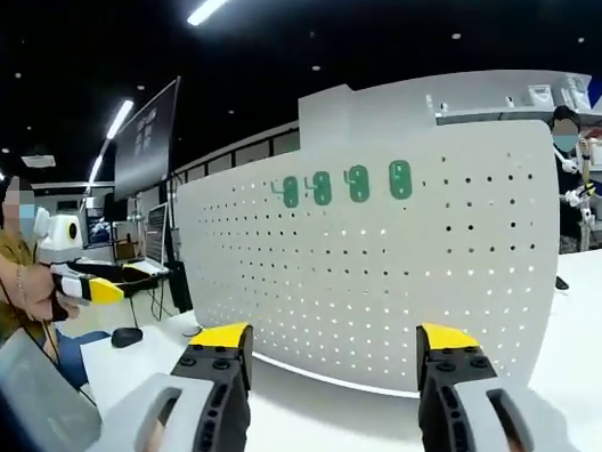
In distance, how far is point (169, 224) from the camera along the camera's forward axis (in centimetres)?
83.1

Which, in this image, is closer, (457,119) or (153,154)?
(153,154)

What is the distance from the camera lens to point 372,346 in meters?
0.30

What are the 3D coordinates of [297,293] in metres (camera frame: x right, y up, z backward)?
(-0.007, -0.104, -0.359)

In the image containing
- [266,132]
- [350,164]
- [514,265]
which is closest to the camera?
[514,265]

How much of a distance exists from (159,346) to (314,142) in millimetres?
2839

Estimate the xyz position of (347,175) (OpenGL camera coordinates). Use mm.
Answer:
(57, 63, -292)

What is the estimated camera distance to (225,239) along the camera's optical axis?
0.45 metres

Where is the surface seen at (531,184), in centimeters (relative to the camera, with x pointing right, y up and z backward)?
(24.4, 4.2, -16.6)

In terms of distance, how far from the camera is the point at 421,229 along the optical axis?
0.812 feet

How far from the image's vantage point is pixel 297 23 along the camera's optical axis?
1.67m

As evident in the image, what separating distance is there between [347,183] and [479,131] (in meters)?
0.17

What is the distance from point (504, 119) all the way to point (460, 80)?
2.715ft

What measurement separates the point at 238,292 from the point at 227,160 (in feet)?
15.20

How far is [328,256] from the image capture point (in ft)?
1.05

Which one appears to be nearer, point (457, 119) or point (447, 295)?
point (447, 295)

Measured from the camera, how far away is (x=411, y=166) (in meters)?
0.25

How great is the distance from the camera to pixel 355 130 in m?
2.74

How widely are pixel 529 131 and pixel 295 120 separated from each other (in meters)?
3.82

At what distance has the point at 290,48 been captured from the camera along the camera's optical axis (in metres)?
2.04

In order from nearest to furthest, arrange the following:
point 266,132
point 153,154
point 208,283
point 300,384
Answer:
1. point 300,384
2. point 208,283
3. point 153,154
4. point 266,132

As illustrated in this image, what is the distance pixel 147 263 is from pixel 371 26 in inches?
100.07
